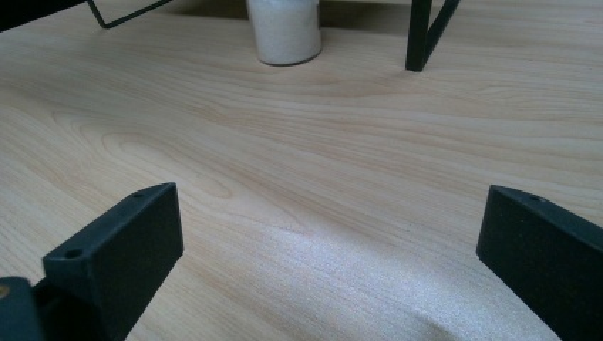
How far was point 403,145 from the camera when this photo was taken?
176 millimetres

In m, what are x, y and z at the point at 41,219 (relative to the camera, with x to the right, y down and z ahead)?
(-0.142, 0.027, 0.168)

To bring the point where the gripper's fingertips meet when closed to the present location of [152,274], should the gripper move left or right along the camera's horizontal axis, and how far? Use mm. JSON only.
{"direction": "left", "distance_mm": 45}

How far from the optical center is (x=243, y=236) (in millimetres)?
146

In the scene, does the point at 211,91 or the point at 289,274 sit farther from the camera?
the point at 211,91

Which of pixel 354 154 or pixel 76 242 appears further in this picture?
pixel 354 154

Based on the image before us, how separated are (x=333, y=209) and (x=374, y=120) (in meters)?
0.07

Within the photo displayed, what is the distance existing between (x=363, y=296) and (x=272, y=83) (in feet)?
0.57

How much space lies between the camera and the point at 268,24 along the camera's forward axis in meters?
0.23

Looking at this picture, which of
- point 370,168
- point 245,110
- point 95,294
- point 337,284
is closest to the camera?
point 95,294

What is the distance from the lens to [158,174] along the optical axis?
0.18 m

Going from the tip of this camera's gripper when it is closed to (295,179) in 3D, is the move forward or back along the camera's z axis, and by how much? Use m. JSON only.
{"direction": "forward", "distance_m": 0.055}

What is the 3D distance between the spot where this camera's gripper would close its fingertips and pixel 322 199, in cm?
4.4

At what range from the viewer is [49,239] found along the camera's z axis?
158 millimetres

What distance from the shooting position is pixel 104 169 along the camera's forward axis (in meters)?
0.19

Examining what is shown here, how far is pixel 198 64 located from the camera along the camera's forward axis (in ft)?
0.91

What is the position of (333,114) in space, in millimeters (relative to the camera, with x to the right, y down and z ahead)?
(21, -37, 204)

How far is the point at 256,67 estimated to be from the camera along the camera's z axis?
0.26 meters

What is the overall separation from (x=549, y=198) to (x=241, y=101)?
191 millimetres

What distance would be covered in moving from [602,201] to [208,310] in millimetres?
178

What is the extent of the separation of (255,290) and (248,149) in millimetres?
88

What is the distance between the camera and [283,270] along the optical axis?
0.432ft

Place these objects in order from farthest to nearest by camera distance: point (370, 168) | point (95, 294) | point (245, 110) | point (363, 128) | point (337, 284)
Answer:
1. point (245, 110)
2. point (363, 128)
3. point (370, 168)
4. point (337, 284)
5. point (95, 294)

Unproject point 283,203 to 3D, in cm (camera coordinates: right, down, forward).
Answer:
(-0.9, 1.7, 15.7)

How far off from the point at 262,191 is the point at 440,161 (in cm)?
9.6

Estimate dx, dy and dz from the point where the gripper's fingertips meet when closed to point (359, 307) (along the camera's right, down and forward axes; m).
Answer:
(0.013, 0.046, 0.005)

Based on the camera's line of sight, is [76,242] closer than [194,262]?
Yes
